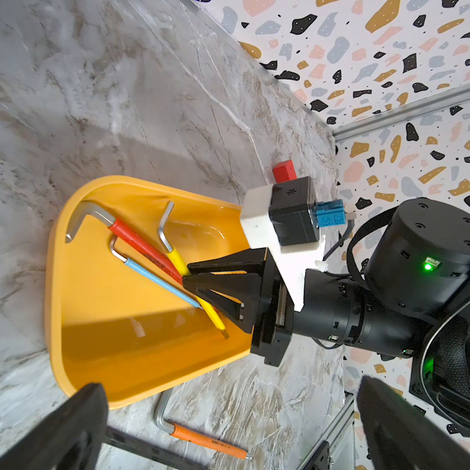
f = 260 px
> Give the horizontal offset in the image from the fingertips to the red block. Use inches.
4 to the right
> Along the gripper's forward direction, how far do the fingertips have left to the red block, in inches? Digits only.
16
